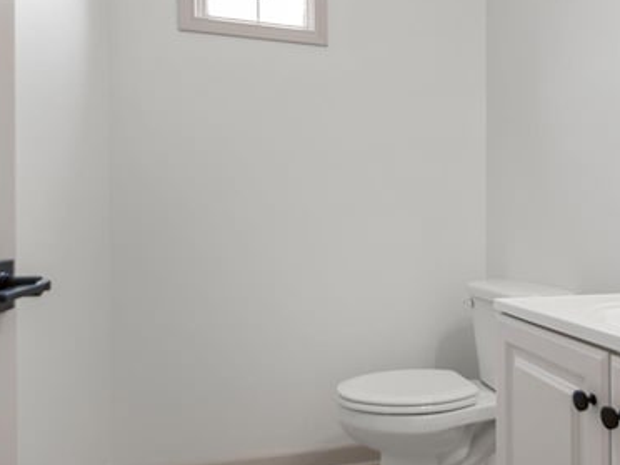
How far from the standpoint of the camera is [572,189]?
5.12ft

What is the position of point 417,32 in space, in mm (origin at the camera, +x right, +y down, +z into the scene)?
(479, -886, 2130)

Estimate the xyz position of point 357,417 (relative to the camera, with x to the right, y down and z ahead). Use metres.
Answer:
(0.16, 0.58, 1.59)

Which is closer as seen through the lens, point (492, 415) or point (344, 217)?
point (492, 415)

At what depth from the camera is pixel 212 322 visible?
2.05m

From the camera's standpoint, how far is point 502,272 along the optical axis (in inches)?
79.8

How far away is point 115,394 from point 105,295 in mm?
378

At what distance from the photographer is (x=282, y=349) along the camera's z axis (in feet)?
6.84

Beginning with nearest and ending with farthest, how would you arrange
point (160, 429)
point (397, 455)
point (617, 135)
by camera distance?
point (617, 135) < point (397, 455) < point (160, 429)

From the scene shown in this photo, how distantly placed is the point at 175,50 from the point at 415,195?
43.9 inches

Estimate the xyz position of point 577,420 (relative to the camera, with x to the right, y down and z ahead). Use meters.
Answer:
(0.47, 0.33, 0.83)

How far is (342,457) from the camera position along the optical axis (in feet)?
6.90

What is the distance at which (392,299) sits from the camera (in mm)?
2143

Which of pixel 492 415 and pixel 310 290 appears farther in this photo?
pixel 310 290

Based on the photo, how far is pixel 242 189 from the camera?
2050 millimetres

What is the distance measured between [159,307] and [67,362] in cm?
49

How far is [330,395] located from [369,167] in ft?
3.17

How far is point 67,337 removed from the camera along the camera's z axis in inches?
60.9

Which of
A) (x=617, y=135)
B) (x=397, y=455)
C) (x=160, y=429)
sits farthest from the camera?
(x=160, y=429)

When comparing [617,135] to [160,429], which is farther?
[160,429]

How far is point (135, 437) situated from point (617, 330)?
5.91 feet

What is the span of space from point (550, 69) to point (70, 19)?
1.56 meters

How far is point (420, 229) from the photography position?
7.06ft
